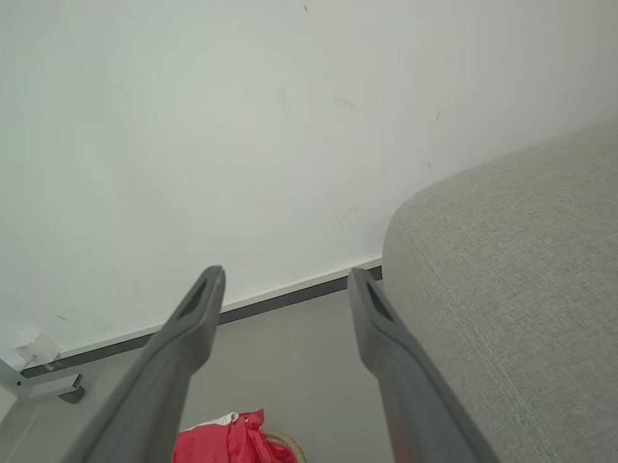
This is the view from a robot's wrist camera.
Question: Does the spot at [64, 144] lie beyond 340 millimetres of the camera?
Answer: Yes.

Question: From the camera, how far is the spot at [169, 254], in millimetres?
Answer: Close to 747 millimetres.

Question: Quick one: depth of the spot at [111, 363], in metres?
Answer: Somewhere near 0.874 metres.

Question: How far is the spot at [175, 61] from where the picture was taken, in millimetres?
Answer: Roughly 559 millimetres.

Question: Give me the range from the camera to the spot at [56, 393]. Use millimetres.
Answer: I'd say 745 millimetres.

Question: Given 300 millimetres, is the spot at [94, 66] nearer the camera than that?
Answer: No.

